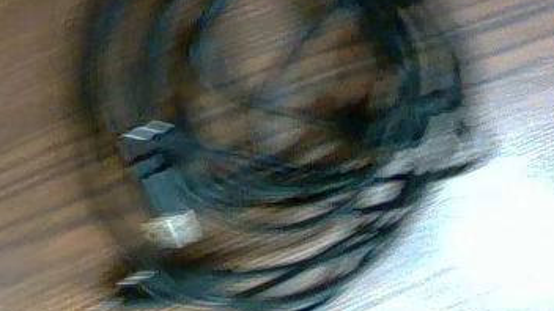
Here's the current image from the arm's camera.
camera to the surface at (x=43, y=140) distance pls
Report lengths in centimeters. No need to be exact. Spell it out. Sixteen centimetres
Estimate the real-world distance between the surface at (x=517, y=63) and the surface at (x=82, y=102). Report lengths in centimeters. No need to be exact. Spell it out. Sixteen centimetres
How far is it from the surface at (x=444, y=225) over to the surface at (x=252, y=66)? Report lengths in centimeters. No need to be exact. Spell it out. Ten centimetres
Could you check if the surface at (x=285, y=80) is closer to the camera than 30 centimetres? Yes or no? Yes
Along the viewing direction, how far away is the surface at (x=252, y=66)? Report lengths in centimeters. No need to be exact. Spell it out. Eighteen centimetres
